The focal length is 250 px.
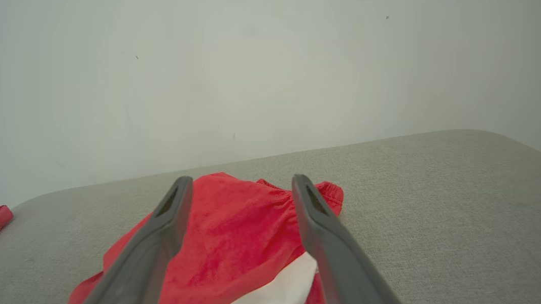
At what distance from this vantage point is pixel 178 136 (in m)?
0.676

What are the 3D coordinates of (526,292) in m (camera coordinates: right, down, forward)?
(0.191, 0.104, 0.181)

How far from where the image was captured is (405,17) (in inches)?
21.96

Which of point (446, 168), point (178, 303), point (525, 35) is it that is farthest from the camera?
point (525, 35)

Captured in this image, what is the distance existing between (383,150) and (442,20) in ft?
1.116

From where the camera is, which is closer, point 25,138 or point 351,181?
point 351,181

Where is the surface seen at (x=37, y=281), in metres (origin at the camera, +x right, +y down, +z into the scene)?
(-0.287, 0.159, 0.265)

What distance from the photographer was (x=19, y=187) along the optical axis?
0.775 meters

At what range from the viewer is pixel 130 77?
62.7cm

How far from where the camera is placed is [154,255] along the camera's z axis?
0.070 m

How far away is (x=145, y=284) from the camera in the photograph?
0.062m

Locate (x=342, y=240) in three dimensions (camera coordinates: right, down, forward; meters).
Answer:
(0.022, 0.028, 0.077)

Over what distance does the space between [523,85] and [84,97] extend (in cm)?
106.9

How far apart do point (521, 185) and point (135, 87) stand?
2.453 feet

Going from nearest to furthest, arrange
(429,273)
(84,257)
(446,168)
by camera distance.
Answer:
(429,273) < (84,257) < (446,168)

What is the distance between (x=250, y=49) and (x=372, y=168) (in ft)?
1.280

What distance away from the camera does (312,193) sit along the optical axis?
0.099 m

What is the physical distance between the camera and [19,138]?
706mm

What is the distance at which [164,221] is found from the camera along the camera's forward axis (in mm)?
81

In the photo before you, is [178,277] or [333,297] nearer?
[333,297]

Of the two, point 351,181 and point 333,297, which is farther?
point 351,181

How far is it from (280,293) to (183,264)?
81mm

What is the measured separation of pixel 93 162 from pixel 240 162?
53.5 cm
